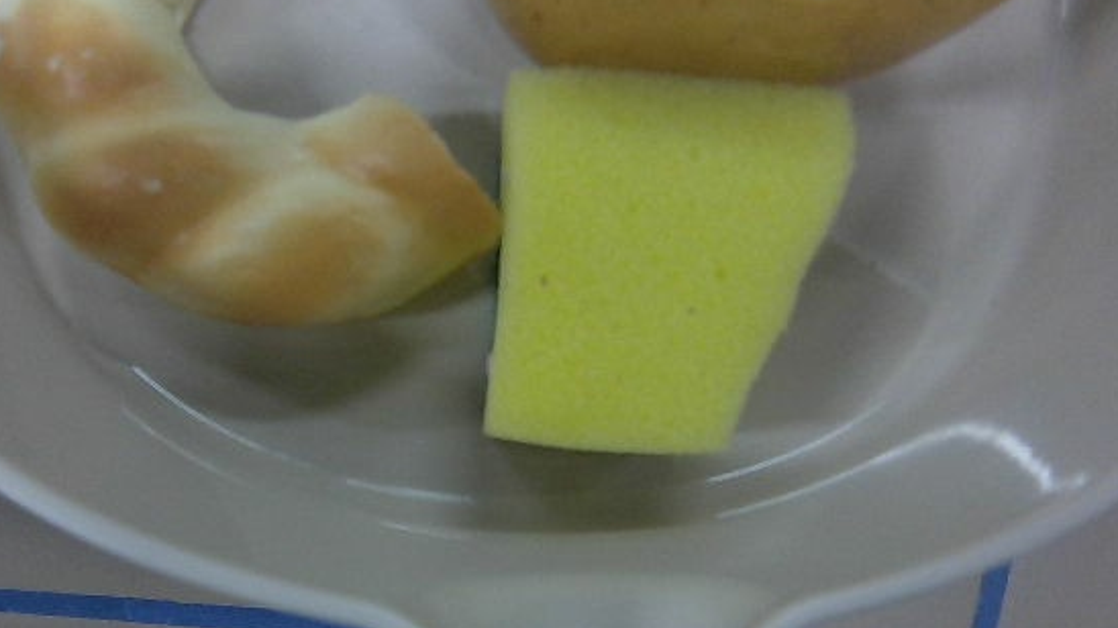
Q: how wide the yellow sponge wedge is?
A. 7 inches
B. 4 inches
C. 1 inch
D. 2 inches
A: D. 2 inches
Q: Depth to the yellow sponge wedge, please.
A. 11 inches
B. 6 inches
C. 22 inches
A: B. 6 inches
